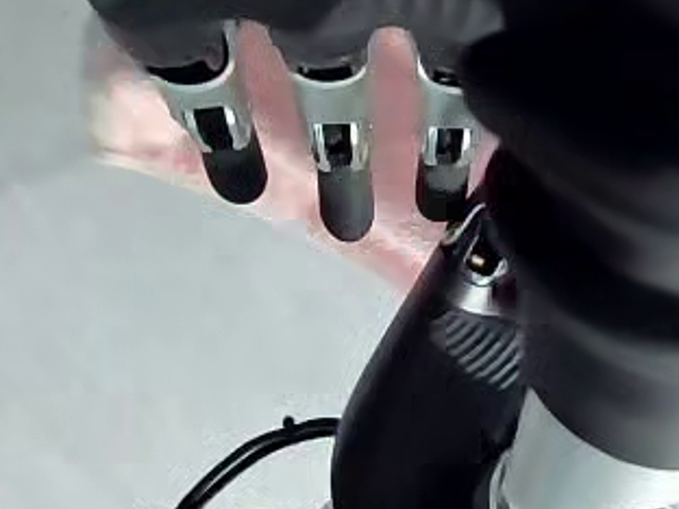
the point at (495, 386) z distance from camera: 159 mm
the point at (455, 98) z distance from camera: 148 mm
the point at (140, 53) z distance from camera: 119 mm
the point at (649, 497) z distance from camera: 112 mm
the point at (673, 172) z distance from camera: 58 mm
